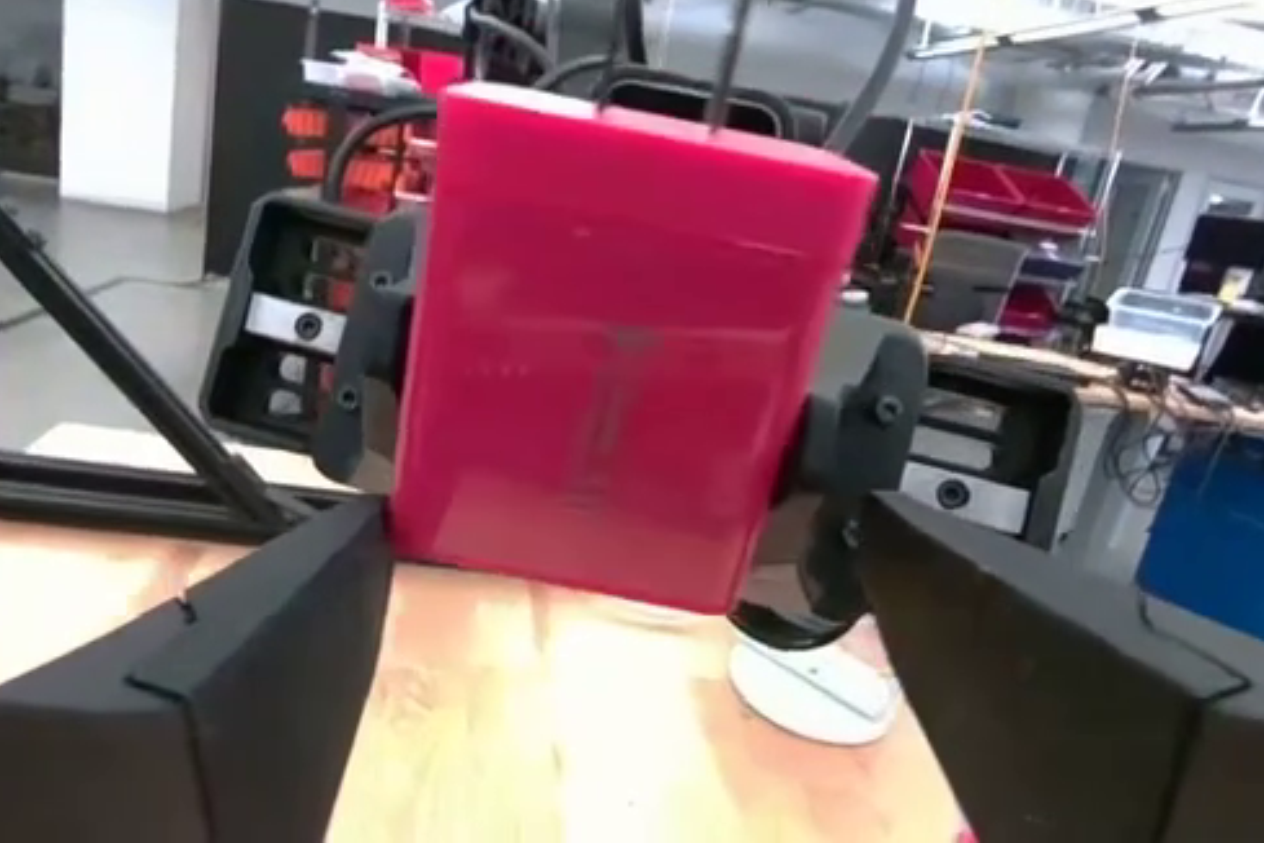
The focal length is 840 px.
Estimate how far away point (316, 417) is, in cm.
18.7
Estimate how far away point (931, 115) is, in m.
4.573
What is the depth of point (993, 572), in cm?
7.9
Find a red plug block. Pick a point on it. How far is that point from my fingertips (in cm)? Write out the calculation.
Where the fingertips would meet: at (626, 520), depth ≈ 10.9 cm
Red plug block: at (639, 236), depth ≈ 8.6 cm
Forward = object depth − fingertip depth = 8.6 − 10.9 = -2.3 cm
Right of the fingertips ≈ -0.1 cm
Down from the fingertips ≈ -3.3 cm
Total distance = √(forward² + right² + down²) = √((-2.3)² + (-0.1)² + (-3.3)²) = 4.0 cm
